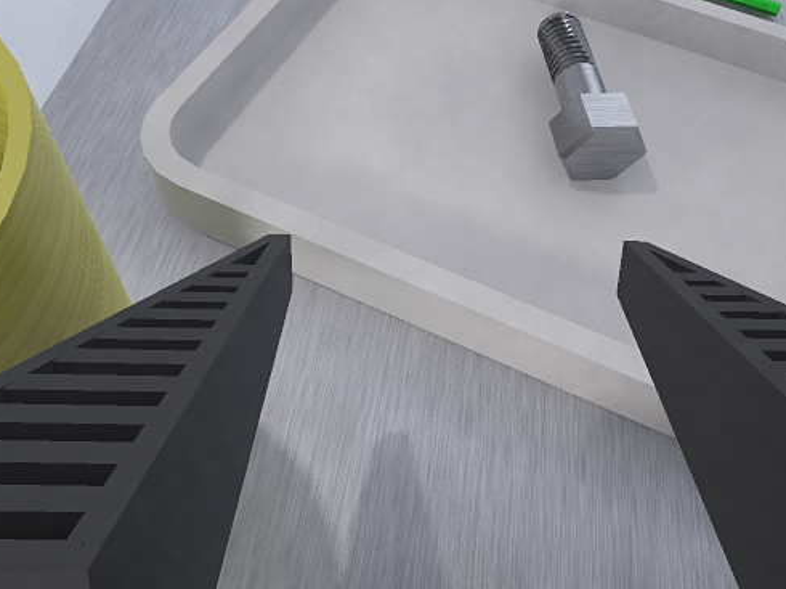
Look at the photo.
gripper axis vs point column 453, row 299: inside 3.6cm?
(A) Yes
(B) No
(A) Yes

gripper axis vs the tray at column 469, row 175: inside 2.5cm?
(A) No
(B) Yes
(B) Yes

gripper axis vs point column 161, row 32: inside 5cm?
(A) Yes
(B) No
(B) No

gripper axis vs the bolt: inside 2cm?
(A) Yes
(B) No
(B) No

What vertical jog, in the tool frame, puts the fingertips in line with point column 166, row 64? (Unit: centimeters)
Up by 1.8cm

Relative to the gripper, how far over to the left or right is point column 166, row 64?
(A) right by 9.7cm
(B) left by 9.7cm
(B) left by 9.7cm

